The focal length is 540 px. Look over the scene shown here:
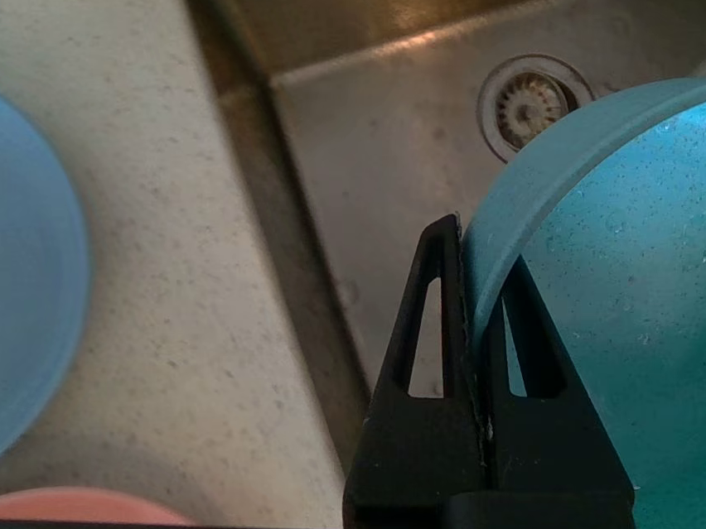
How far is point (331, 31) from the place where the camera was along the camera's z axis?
0.444 metres

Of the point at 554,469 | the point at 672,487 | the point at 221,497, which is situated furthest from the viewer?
the point at 221,497

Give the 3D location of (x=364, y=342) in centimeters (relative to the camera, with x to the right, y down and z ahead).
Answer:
(1.2, 6.9, 48.2)

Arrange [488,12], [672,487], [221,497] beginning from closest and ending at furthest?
[672,487], [221,497], [488,12]

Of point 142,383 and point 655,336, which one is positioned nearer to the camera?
point 655,336

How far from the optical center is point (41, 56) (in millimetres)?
282

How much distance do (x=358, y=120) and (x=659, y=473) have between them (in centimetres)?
40.8

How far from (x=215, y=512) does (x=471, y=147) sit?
36.7 cm

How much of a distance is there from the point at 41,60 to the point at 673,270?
0.979 ft

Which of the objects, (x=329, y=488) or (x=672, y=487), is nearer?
(x=672, y=487)

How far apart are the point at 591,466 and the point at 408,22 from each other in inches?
18.17

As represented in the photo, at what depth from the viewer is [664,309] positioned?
14.7 centimetres

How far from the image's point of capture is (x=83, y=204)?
0.275 metres

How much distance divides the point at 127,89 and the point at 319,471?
0.696 ft

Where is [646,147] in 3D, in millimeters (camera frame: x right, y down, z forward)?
(76, -30, 131)

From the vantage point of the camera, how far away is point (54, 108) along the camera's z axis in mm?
280

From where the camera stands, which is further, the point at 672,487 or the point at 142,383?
the point at 142,383

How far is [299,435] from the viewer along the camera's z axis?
269 mm

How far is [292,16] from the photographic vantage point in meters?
0.409

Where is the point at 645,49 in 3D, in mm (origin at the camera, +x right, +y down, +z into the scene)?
(287, -212, 498)

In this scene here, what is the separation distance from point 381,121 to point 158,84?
0.249 metres

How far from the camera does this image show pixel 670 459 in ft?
0.457

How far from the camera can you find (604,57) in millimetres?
497
